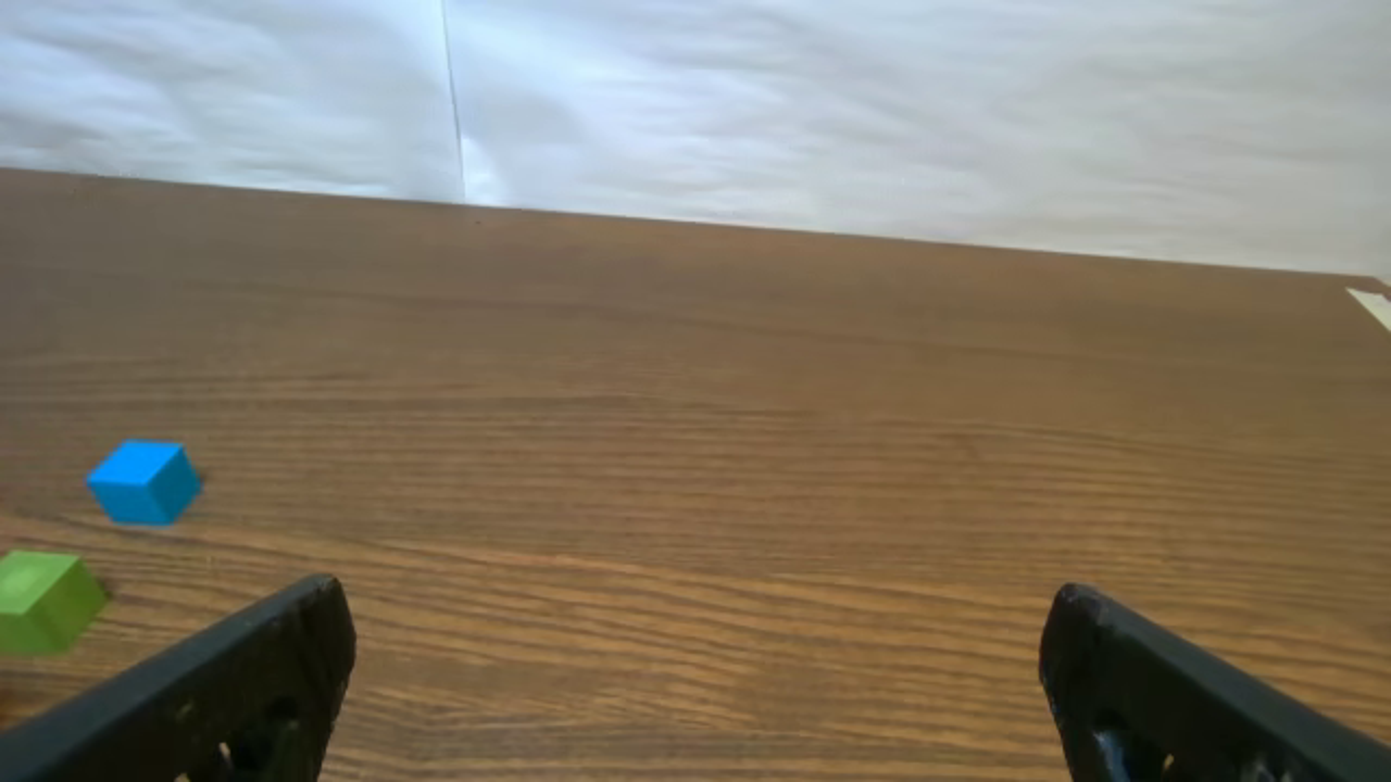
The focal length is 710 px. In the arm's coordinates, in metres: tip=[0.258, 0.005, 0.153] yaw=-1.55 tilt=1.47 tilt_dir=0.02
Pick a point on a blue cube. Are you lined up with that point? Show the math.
Blue cube: pixel (142, 485)
Where the gripper would land if lowered straight down: below the picture
Gap right in the picture ≈ -0.234 m
Gap up in the picture ≈ 0.160 m
Picture right, in the arm's axes = (cos(yaw), sin(yaw)) = (cos(-1.55), sin(-1.55)) = (0.021, -1.000)
Picture up, in the arm's axes = (-sin(yaw), cos(yaw)) = (1.000, 0.021)
Move = gap right · picture right + gap up · picture up = -0.234 · (0.021, -1.000) + 0.160 · (1.000, 0.021) = (0.155, 0.237) m
Goal = tip + move = (0.258, 0.005) + (0.155, 0.237) = (0.413, 0.242) m
Distance to move = √(0.155² + 0.237²) = 0.283 m
Lined up (within 0.02 m)? 0.283 ≥ 0.02, so no
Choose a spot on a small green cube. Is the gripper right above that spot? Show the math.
Small green cube: pixel (51, 589)
Where the gripper would land if lowered straight down: below the picture
Gap right in the picture ≈ -0.231 m
Gap up in the picture ≈ 0.105 m
Picture right, in the arm's axes = (cos(yaw), sin(yaw)) = (cos(-1.55), sin(-1.55)) = (0.021, -1.000)
Picture up, in the arm's axes = (-sin(yaw), cos(yaw)) = (1.000, 0.021)
Move = gap right · picture right + gap up · picture up = -0.231 · (0.021, -1.000) + 0.105 · (1.000, 0.021) = (0.100, 0.233) m
Goal = tip + move = (0.258, 0.005) + (0.100, 0.233) = (0.358, 0.238) m
Distance to move = √(0.100² + 0.233²) = 0.254 m
Lined up (within 0.02 m)? 0.254 ≥ 0.02, so no
